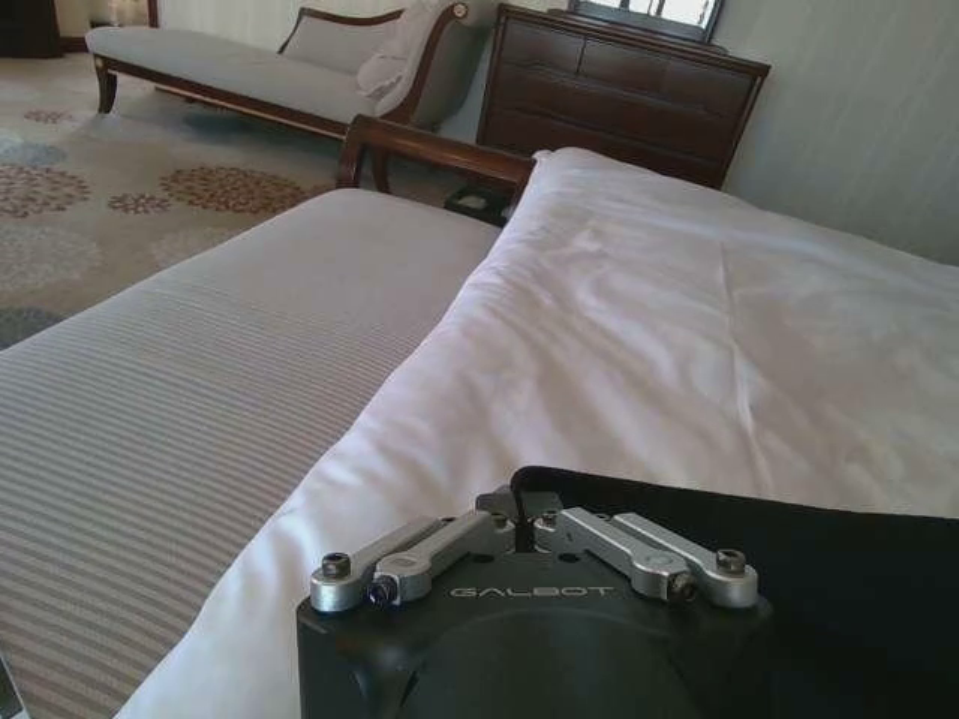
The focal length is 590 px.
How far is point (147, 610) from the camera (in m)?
0.44
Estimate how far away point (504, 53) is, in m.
2.59
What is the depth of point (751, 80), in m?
2.39
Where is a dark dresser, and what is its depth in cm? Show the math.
Pixel: (651, 101)
Endpoints: (489, 73), (746, 119)
Span in pixels = sqrt((746 - 489)^2 + (119 - 73)^2) = 261 px
Real span: about 112.6 cm
Depth = focal length * real span / span in pixels = 590 * 112.6 / 261 = 254.5 cm
